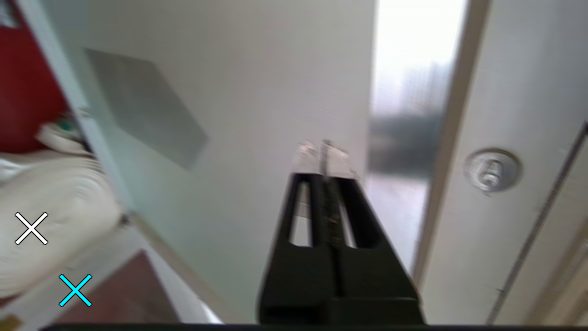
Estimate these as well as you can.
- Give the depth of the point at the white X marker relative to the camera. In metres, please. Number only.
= 0.517
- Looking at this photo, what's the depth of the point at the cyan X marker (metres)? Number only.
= 0.570
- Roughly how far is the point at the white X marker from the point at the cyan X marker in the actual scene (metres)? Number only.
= 0.146
